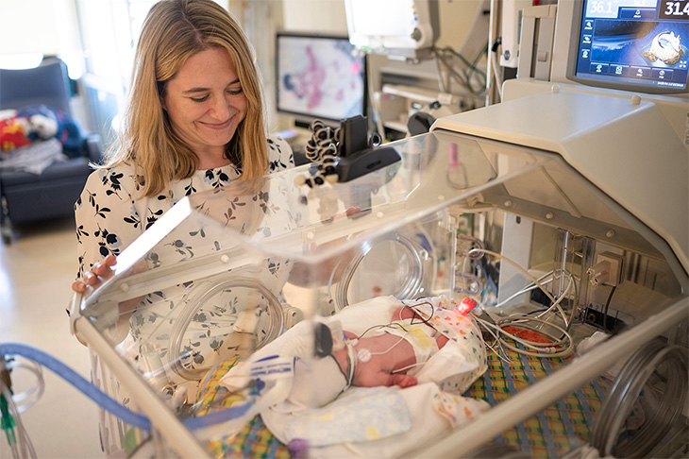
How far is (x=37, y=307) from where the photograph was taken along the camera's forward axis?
3230 millimetres

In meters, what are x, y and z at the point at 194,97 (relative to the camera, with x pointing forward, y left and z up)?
(1.41, 0.35, 0.31)

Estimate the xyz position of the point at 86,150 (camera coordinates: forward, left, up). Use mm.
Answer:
(4629, 1990, 608)

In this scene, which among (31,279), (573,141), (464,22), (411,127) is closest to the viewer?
(573,141)

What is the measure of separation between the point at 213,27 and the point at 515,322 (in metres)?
1.01

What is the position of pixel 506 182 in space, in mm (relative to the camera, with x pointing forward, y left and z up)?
(1271, -343, 99)

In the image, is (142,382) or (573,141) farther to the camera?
(573,141)

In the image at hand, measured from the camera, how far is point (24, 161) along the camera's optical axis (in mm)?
4223

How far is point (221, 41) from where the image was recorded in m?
1.40

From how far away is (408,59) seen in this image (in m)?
2.73

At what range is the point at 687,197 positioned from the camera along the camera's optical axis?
1229mm

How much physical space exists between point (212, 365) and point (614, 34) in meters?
1.17

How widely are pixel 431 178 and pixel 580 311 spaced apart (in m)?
0.51

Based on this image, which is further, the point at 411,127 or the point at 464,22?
the point at 464,22

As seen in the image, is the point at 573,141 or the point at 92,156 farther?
the point at 92,156

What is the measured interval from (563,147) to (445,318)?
440 millimetres

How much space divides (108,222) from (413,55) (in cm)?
167

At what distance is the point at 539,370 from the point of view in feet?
4.06

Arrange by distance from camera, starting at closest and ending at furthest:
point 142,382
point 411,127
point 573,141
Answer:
point 142,382 → point 573,141 → point 411,127

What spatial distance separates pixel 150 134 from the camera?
4.69 ft

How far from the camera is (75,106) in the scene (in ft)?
20.1

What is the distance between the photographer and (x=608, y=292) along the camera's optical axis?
1352mm

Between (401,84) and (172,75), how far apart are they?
2.10 metres
